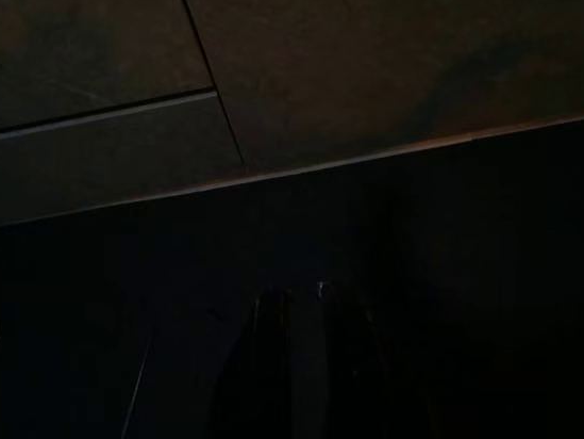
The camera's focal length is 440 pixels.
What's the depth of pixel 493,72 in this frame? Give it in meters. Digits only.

0.450

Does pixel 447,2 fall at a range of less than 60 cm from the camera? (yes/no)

Yes.

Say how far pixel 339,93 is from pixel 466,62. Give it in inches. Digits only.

4.9

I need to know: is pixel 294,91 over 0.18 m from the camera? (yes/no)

Yes.

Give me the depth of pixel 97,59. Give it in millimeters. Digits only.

310

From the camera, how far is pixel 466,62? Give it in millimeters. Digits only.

416

